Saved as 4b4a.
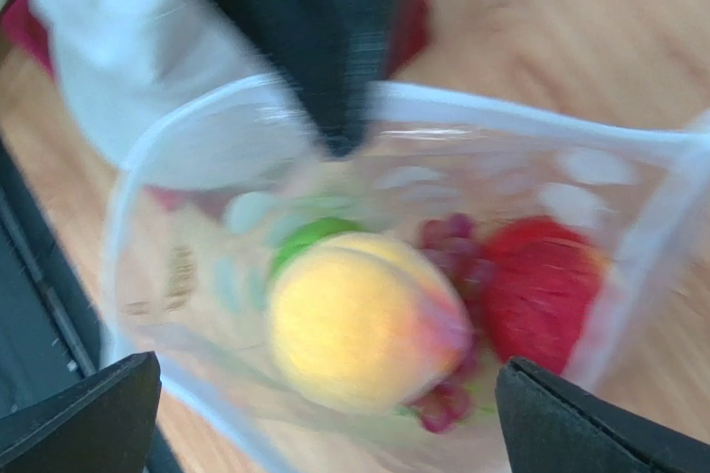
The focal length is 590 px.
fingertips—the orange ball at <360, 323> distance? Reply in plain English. From the fingertips, the distance to the orange ball at <360, 323> comes to 0.090 m.
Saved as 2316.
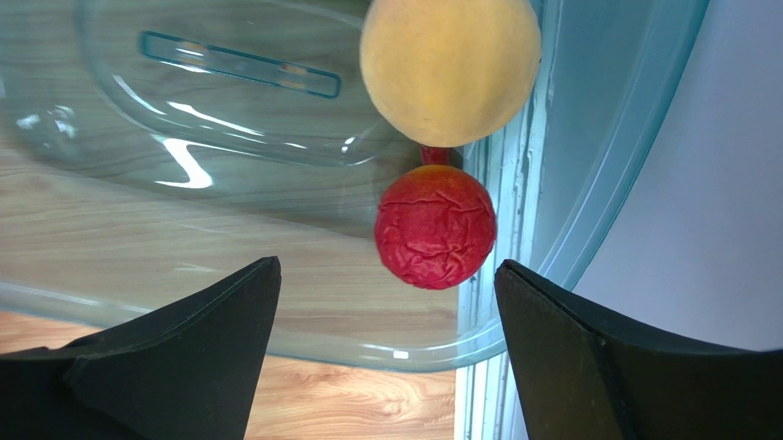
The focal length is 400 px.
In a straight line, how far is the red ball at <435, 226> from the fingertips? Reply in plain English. Straight-line range from the fingertips to the red ball at <435, 226>: 0.051 m.
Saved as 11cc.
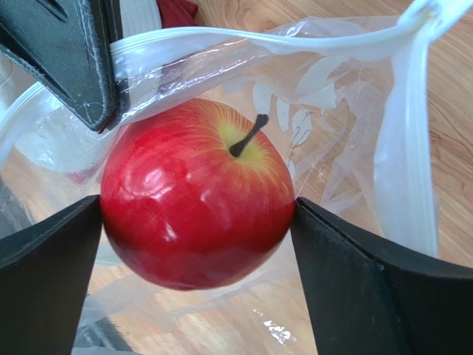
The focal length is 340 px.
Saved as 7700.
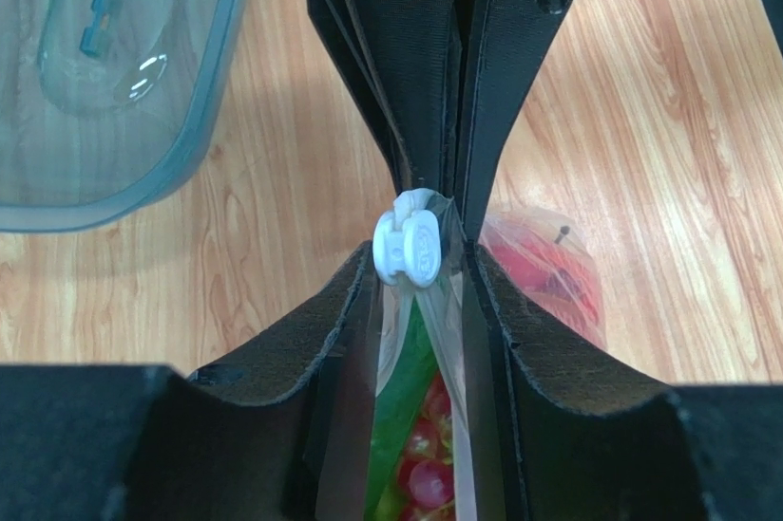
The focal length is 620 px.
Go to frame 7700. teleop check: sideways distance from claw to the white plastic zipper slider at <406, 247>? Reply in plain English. I need to move sideways to line up with the white plastic zipper slider at <406, 247>, and the move is 0.003 m left.
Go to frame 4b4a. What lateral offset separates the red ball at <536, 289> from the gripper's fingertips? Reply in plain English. The lateral offset of the red ball at <536, 289> from the gripper fingertips is 0.093 m right.
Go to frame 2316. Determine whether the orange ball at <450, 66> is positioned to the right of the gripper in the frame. yes
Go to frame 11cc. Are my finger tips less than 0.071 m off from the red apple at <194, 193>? yes
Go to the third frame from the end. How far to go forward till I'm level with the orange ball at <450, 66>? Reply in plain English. In the gripper's forward direction, the gap from the tips to the orange ball at <450, 66> measures 0.059 m.
